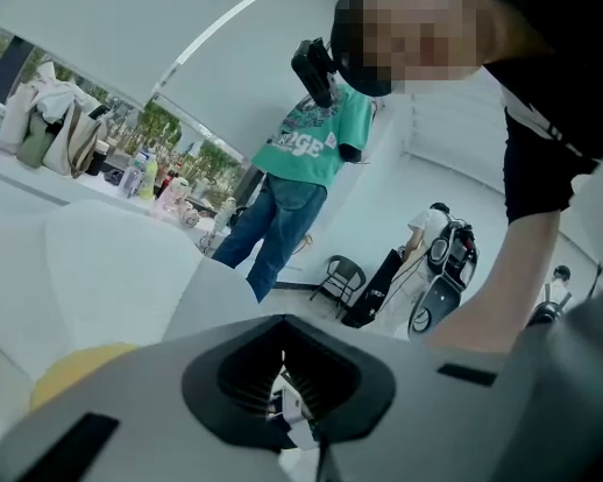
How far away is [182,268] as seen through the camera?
460mm

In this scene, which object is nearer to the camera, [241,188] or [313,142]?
[313,142]

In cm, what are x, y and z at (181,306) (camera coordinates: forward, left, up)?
(42.5, 34.2, -19.6)

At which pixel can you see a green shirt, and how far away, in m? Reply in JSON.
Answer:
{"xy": [307, 149], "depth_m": 0.752}

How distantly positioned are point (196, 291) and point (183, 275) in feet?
0.207

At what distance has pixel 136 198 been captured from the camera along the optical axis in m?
0.642

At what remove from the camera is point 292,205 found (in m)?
0.785

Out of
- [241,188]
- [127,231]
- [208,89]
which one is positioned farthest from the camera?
[241,188]

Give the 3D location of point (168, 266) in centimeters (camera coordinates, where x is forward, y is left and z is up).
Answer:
(42.4, 38.2, -7.8)

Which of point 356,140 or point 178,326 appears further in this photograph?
point 356,140

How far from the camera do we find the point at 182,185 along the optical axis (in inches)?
31.42

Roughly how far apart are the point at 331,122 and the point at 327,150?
141 millimetres

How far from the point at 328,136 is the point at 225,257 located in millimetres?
792

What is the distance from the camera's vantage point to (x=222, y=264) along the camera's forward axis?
54.5 centimetres

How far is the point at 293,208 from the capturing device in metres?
0.786

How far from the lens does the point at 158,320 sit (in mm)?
370

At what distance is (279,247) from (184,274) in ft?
1.441

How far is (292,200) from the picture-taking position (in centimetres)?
78.5
